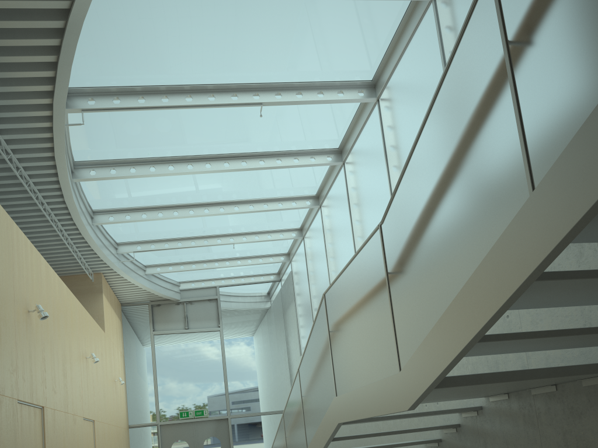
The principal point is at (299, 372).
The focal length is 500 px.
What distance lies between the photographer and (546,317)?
13.2ft

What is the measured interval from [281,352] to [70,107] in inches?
375

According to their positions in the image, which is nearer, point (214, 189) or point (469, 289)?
point (469, 289)

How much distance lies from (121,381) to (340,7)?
9.10 meters

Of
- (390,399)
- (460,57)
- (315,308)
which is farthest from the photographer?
(315,308)

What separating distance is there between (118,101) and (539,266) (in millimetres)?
6482

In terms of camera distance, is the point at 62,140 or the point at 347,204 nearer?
the point at 62,140

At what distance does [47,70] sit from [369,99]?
413cm

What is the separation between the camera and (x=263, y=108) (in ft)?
23.5

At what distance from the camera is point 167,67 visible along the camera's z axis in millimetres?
6040

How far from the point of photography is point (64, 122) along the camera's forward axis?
5.90 metres

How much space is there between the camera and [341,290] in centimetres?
424

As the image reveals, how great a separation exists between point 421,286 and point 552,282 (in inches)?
31.8

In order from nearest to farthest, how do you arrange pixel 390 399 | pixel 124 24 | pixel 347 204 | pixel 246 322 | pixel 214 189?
pixel 390 399
pixel 124 24
pixel 347 204
pixel 214 189
pixel 246 322

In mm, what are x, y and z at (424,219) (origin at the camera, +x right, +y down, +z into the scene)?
(680, -833, 2693)

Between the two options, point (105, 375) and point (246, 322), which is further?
point (246, 322)

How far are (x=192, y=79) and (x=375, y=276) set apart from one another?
4.58m

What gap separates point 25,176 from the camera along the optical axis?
6949 millimetres

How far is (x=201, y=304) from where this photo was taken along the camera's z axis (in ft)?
48.5

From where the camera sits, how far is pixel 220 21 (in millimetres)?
5494

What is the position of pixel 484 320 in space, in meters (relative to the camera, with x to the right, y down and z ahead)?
(0.82, -0.23, 2.18)

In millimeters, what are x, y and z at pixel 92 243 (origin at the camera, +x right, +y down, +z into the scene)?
(-3958, -2472, 9511)

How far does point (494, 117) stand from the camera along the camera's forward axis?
80.2 inches
